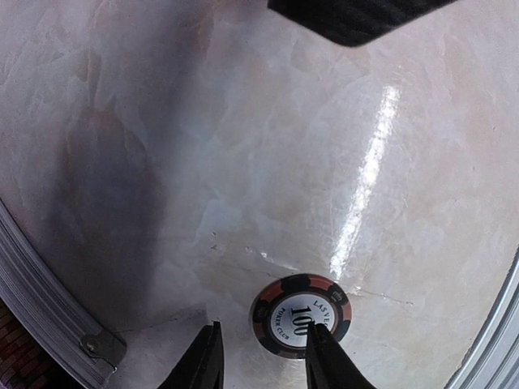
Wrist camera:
> gripper has to go right for the chip?
[A] Yes
[B] No
A
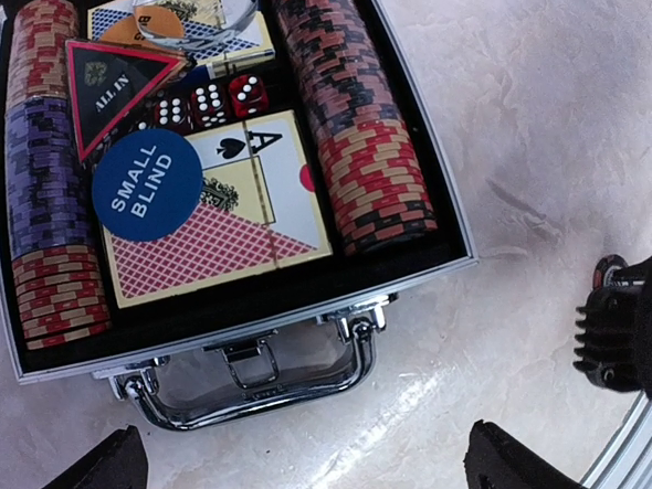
> gripper has to go right for the blue round button?
[A] No
[B] Yes
A
